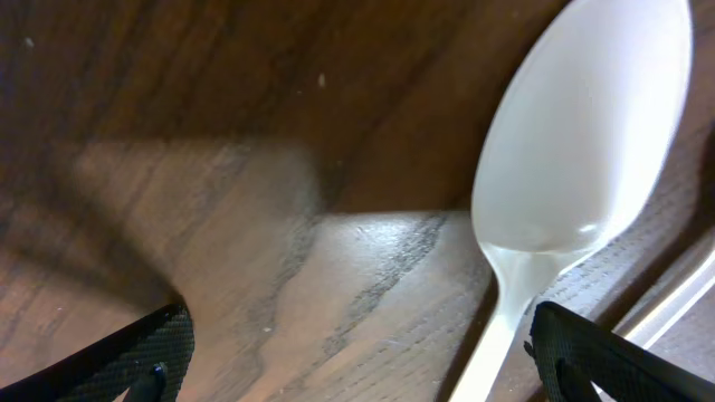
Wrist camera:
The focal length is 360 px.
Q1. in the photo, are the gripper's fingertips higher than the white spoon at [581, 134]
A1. no

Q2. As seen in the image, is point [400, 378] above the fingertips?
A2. no

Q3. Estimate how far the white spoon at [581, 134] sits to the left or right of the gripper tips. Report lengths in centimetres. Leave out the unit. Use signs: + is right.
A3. +4.2

